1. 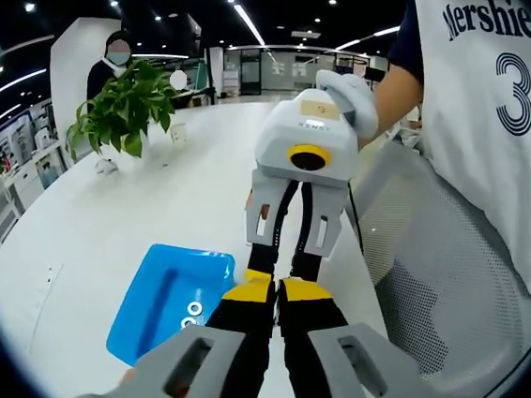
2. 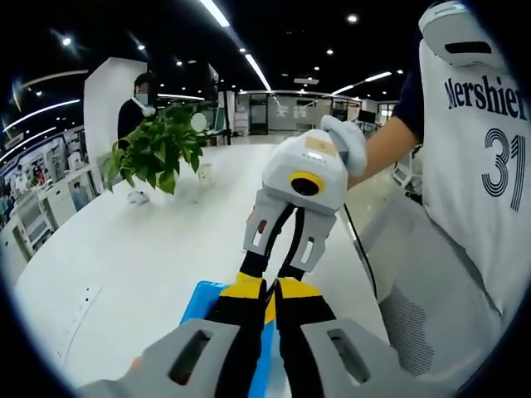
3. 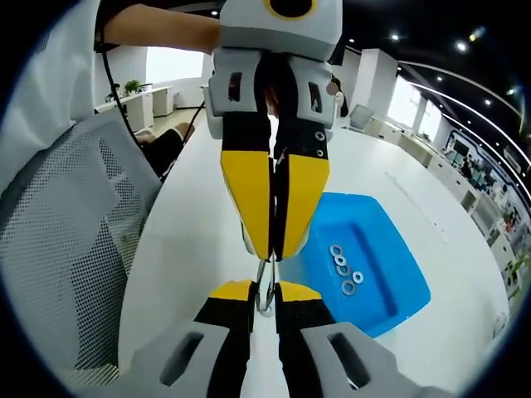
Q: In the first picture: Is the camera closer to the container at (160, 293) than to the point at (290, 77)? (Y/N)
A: Y
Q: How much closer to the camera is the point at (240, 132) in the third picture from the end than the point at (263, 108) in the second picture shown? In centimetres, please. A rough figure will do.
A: 480 centimetres
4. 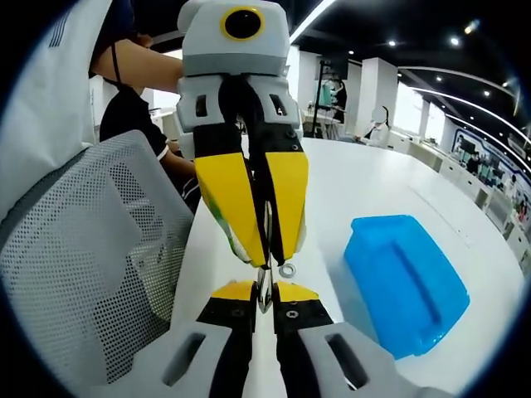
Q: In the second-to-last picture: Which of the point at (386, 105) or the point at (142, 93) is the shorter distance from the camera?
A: The point at (142, 93)
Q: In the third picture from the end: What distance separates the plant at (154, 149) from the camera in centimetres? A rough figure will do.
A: 40 centimetres
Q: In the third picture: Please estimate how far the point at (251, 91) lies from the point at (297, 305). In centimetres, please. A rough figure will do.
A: 11 centimetres
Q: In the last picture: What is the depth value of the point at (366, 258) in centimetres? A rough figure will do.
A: 15 centimetres
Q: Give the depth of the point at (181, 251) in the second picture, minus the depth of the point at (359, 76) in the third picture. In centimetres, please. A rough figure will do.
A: -268 centimetres
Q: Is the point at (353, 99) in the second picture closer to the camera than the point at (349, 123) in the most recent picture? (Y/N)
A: N
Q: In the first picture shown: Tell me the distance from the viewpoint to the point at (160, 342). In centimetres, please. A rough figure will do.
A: 17 centimetres
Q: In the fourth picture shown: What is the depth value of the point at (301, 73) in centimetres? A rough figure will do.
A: 314 centimetres
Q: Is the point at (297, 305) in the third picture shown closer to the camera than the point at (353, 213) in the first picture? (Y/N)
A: Y
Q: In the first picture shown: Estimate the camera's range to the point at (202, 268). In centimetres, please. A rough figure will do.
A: 25 centimetres
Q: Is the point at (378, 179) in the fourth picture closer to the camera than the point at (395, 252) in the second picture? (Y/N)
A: N
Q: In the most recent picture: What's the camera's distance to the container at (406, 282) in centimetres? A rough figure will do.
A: 16 centimetres
